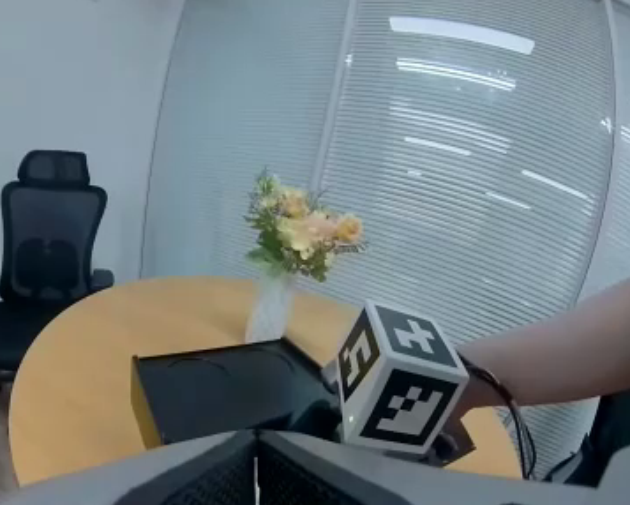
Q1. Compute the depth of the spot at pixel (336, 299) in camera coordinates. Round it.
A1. Approximately 113 centimeters.

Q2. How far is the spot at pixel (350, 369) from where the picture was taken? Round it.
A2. The spot at pixel (350, 369) sits about 18 centimeters away.

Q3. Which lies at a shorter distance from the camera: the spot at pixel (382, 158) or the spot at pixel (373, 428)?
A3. Going with the spot at pixel (373, 428).

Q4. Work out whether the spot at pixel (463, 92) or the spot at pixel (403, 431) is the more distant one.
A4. The spot at pixel (463, 92), it's more distant.

